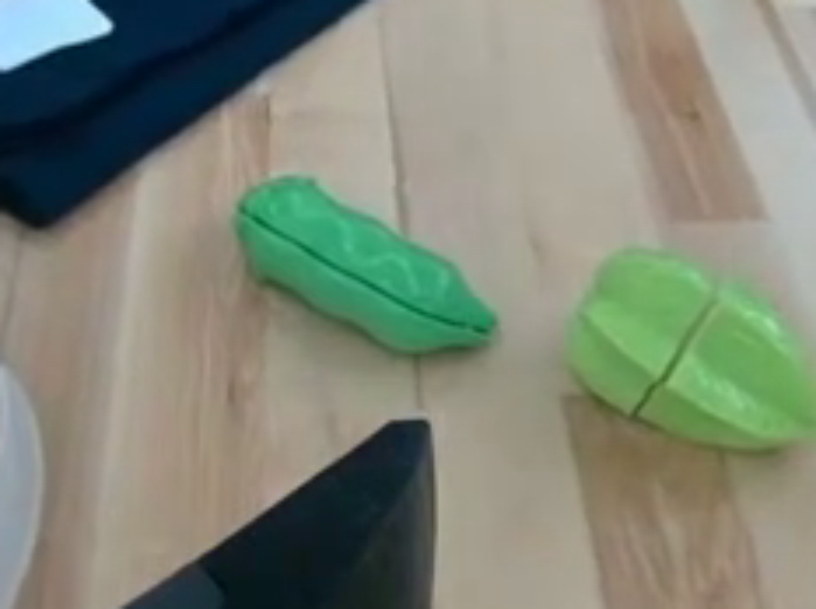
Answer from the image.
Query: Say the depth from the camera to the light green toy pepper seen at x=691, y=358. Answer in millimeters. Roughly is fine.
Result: 320 millimetres.
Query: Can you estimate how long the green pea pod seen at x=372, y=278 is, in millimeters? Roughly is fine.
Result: 85 millimetres.
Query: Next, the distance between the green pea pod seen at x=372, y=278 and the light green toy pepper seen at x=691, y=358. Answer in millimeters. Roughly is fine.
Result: 96 millimetres.
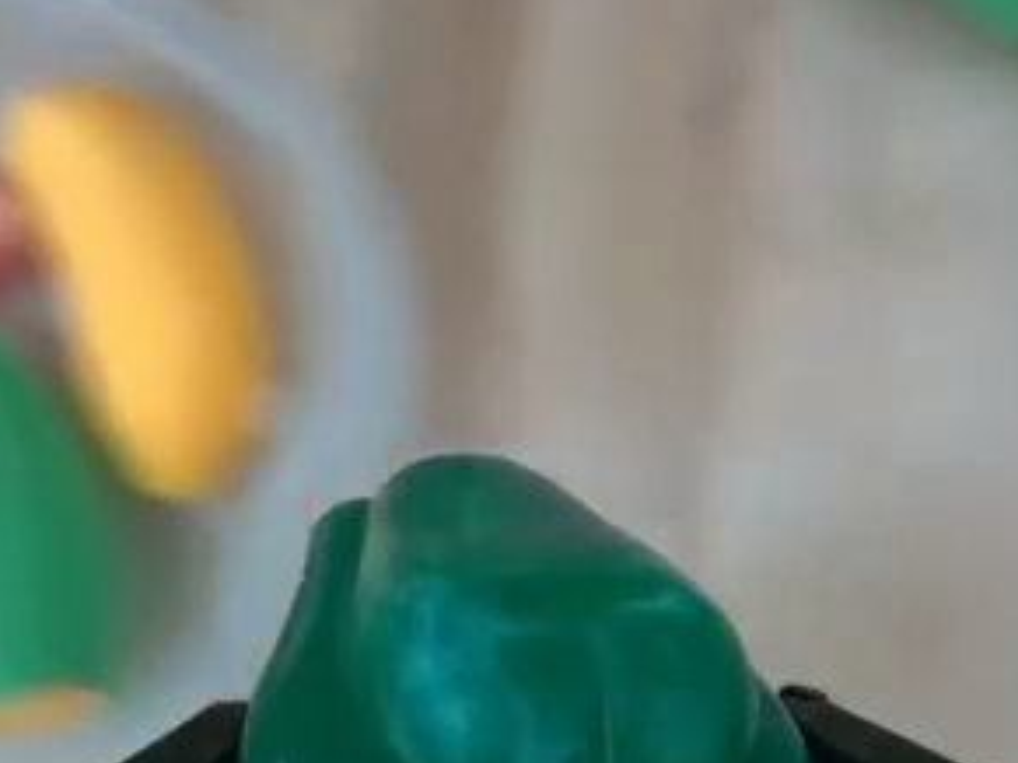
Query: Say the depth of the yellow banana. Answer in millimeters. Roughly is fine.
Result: 216 millimetres.
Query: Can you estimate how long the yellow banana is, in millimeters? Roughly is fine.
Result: 81 millimetres.
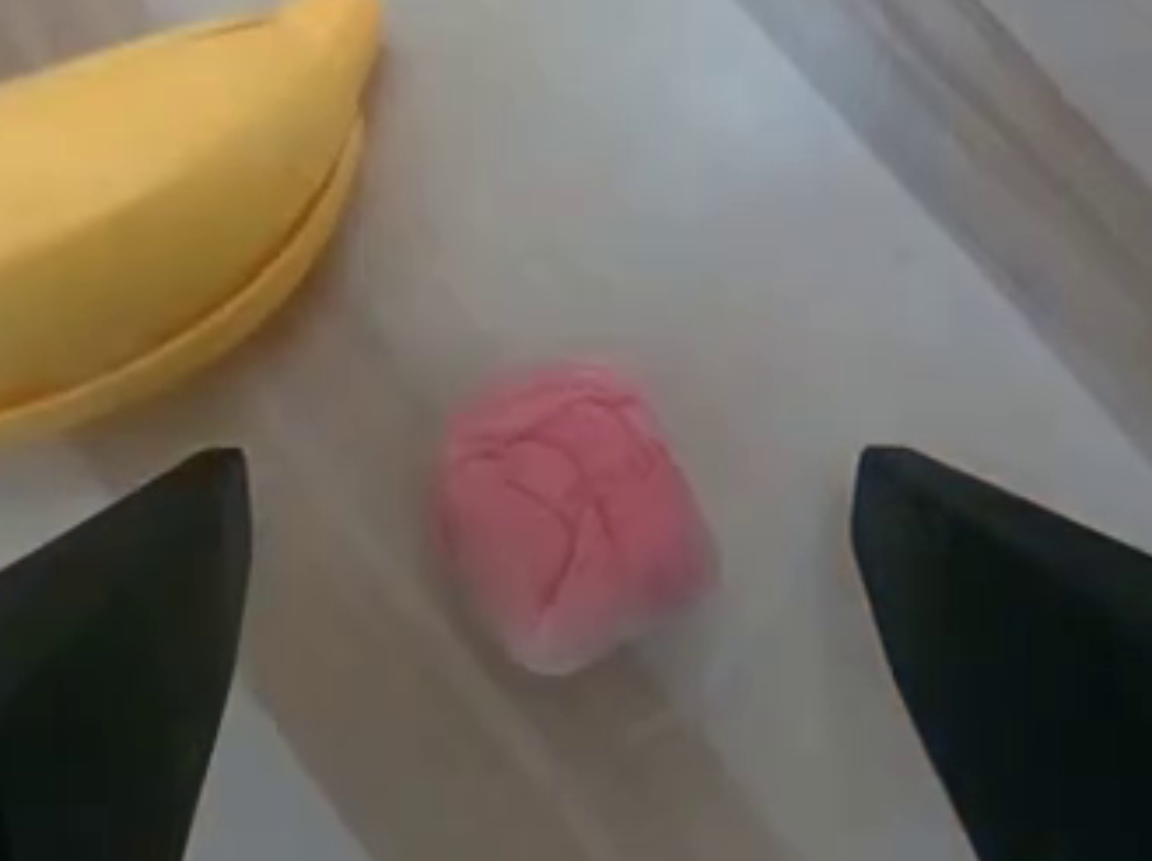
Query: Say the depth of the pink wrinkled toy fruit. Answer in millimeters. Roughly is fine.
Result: 115 millimetres.
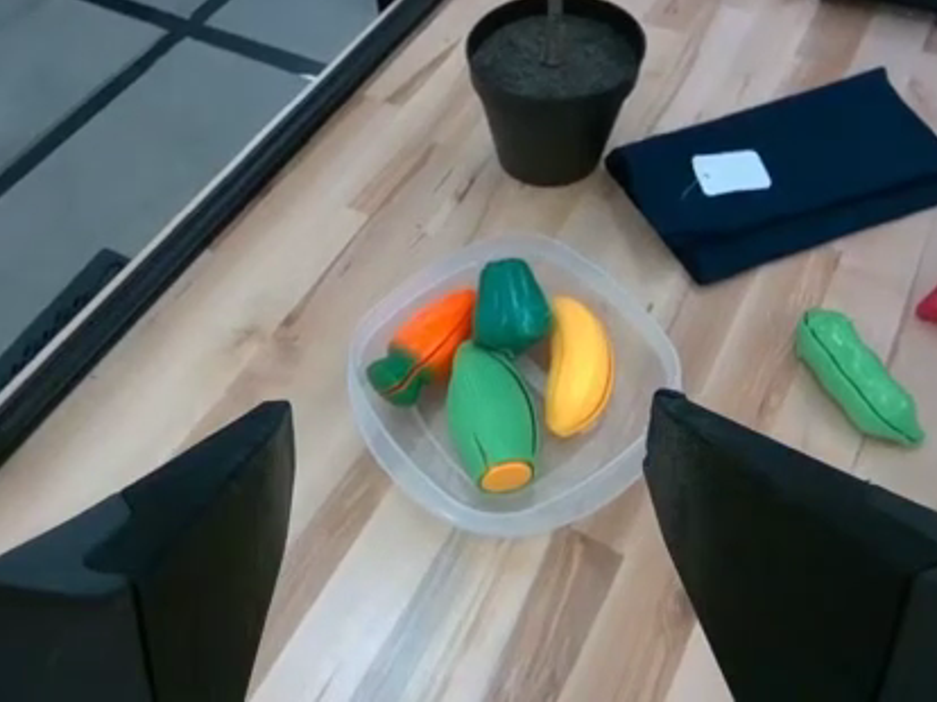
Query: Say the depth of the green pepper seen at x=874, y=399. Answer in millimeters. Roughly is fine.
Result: 404 millimetres.
